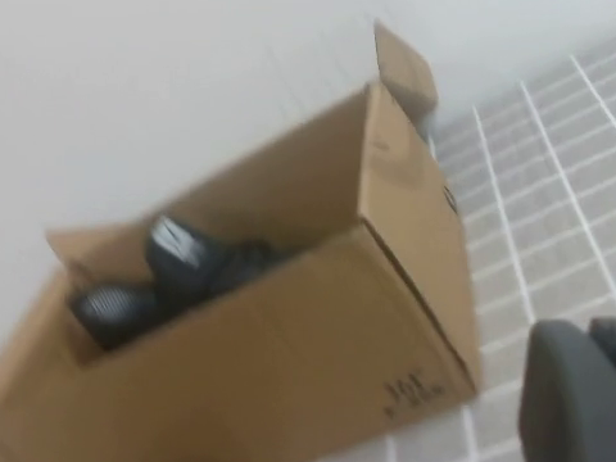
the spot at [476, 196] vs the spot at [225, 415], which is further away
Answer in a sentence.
Between the spot at [476, 196] and the spot at [225, 415], the one lying at greater depth is the spot at [476, 196].
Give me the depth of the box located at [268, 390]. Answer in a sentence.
Looking through the camera, the box located at [268, 390] is about 44.1 cm away.
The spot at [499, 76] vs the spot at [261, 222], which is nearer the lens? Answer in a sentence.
The spot at [499, 76] and the spot at [261, 222] differ in depth, and the closer of them is the spot at [261, 222].
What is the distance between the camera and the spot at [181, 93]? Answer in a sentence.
The estimated depth of the spot at [181, 93] from the camera is 77.0 cm.
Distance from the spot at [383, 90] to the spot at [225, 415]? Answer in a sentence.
Going straight from the spot at [225, 415] to the spot at [383, 90] covers 25.1 cm.
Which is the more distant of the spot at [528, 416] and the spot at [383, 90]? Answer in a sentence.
Between the spot at [528, 416] and the spot at [383, 90], the more distant from the lens is the spot at [383, 90].
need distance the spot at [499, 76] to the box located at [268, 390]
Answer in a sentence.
As the crow flies, the spot at [499, 76] to the box located at [268, 390] is 44.6 cm.
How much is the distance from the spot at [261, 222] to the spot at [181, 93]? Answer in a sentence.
As the crow flies, the spot at [261, 222] to the spot at [181, 93] is 21.5 cm.
